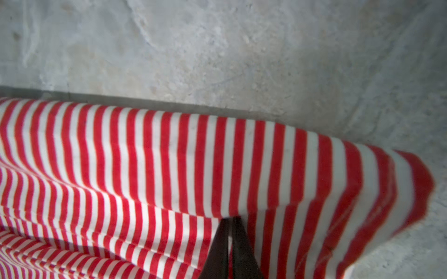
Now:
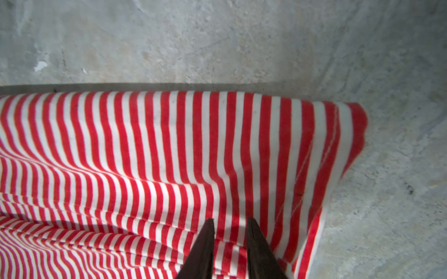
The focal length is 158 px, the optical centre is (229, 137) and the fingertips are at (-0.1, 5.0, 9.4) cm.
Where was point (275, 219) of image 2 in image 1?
[296, 267]
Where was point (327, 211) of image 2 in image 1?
[355, 265]
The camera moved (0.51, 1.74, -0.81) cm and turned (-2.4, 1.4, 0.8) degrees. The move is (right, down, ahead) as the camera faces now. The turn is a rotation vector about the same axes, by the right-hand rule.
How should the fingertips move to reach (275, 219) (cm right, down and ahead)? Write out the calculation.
Same point in image 1: (296, 267)
Lens distortion: small
Corrected for the turn = (296, 267) rotated by (2.4, -1.4, -0.8) degrees = (291, 254)
Shift in y = 254 - 219 = 35 px
Pixels from centre = 254 - 137 = 117 px
Depth = (focal length * move down - pixels from centre * move ahead) / shift = (158 * 1.74 - 117 * (-0.81)) / 35 = (274.92 - (-94.77)) / 35 = 369.69 / 35 = 10.6 cm
Right of the camera ~ 3.1 cm
Down from the camera ~ 5.2 cm
From the fingertips = (right, down, depth) - fingertips = (3.1, 5.2, 10.6) - (-0.1, 5.0, 9.4) = (3.2, 0.2, 1.2) cm
Would closing now pinch that exact spot? maybe
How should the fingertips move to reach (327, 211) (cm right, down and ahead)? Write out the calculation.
Same point in image 1: (355, 265)
Lens distortion: small
Corrected for the turn = (355, 265) rotated by (2.4, -1.4, -0.8) degrees = (347, 251)
Shift in y = 251 - 211 = 40 px
Pixels from centre = 251 - 137 = 114 px
Depth = (focal length * move down - pixels from centre * move ahead) / shift = (158 * 1.74 - 114 * (-0.81)) / 40 = (274.92 - (-92.34)) / 40 = 367.26 / 40 = 9.2 cm
Right of the camera ~ 5.7 cm
Down from the camera ~ 4.1 cm
From the fingertips = (right, down, depth) - fingertips = (5.7, 4.1, 9.2) - (-0.1, 5.0, 9.4) = (5.8, -0.9, -0.2) cm
Would closing now pinch that exact spot? no
